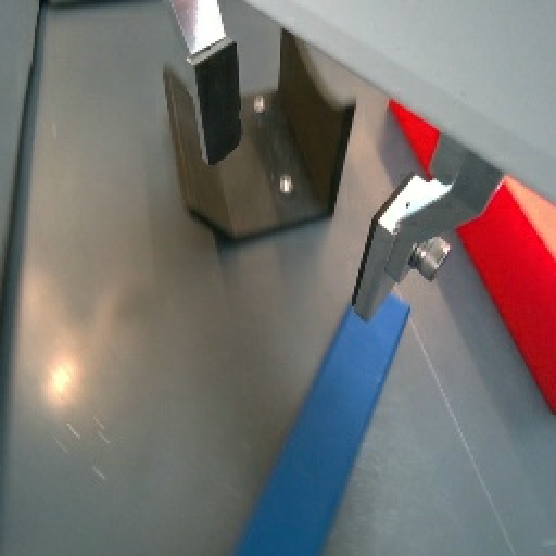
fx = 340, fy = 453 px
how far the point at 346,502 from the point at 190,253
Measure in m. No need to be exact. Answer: 0.15 m
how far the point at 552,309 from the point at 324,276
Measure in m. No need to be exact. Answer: 0.13 m
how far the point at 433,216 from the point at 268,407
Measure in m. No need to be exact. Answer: 0.13 m
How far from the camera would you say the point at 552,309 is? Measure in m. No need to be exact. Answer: 0.19 m
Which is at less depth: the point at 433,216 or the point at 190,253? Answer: the point at 433,216
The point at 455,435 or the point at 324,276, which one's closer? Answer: the point at 455,435
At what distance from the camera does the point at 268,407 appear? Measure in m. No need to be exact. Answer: 0.19 m
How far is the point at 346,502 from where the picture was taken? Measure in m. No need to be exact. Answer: 0.17 m
